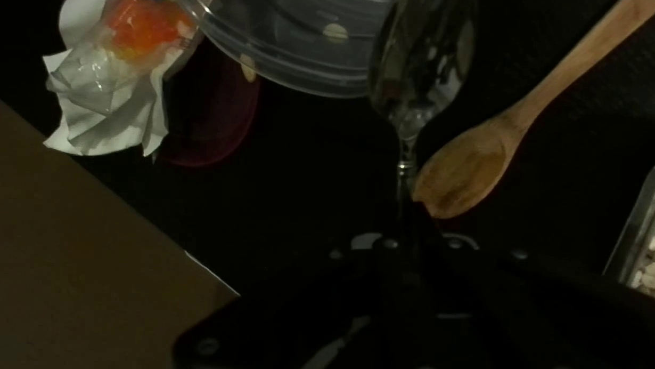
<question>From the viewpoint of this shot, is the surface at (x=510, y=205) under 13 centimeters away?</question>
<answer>No.</answer>
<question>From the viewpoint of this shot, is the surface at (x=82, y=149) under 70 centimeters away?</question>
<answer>Yes.</answer>
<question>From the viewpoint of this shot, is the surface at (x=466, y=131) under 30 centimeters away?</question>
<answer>Yes.</answer>
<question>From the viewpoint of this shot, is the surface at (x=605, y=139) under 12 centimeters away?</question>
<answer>No.</answer>
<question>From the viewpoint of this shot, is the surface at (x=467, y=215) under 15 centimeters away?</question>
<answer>No.</answer>
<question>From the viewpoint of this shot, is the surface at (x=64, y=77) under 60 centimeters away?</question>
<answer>Yes.</answer>
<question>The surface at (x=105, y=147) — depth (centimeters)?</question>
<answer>Approximately 32.8 centimeters.</answer>
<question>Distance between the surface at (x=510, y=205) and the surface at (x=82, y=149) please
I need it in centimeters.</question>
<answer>Around 33.2 centimeters, point to point.</answer>
